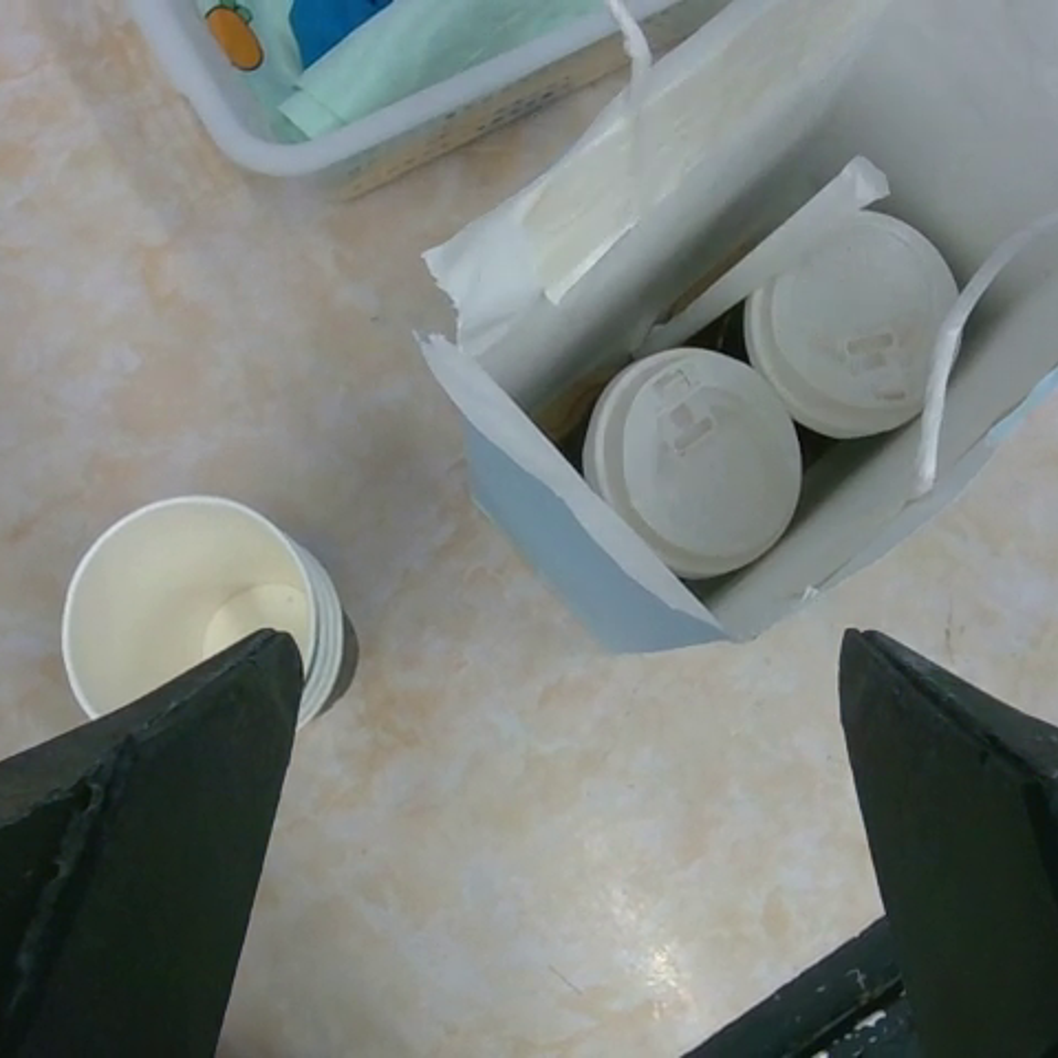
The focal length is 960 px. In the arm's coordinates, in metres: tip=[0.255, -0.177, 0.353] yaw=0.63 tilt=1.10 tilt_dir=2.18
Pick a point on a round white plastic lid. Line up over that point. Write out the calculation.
Round white plastic lid: pixel (845, 314)
Where the gripper would land: (548, 723)
Gap right in the picture ≈ 0.114 m
Gap up in the picture ≈ 0.152 m
Picture right, in the arm's axes = (cos(yaw), sin(yaw)) = (cos(0.63), sin(0.63)) = (0.808, 0.589)
Picture up, in the arm's axes = (-sin(yaw), cos(yaw)) = (-0.589, 0.808)
Move = gap right × picture right + gap up × picture up = 0.114 × (0.808, 0.589) + 0.152 × (-0.589, 0.808) = (0.003, 0.190) m
Goal = tip + move = (0.255, -0.177) + (0.003, 0.190) = (0.258, 0.013) m
Length of the move = √(0.003² + 0.190²) = 0.190 m
Lined up before the move (within 0.02 m)? 0.190 ≥ 0.02, so no
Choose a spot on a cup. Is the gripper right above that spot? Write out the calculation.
Cup: pixel (190, 578)
Where the gripper would land: (548, 723)
Gap right in the picture ≈ -0.146 m
Gap up in the picture ≈ 0.054 m
Picture right, in the arm's axes = (cos(yaw), sin(yaw)) = (cos(0.63), sin(0.63)) = (0.808, 0.589)
Picture up, in the arm's axes = (-sin(yaw), cos(yaw)) = (-0.589, 0.808)
Move = gap right × picture right + gap up × picture up = -0.146 × (0.808, 0.589) + 0.054 × (-0.589, 0.808) = (-0.150, -0.042) m
Goal = tip + move = (0.255, -0.177) + (-0.150, -0.042) = (0.105, -0.219) m
Length of the move = √((-0.150)² + (-0.042)²) = 0.156 m
Lined up (within 0.02 m)? 0.156 ≥ 0.02, so no
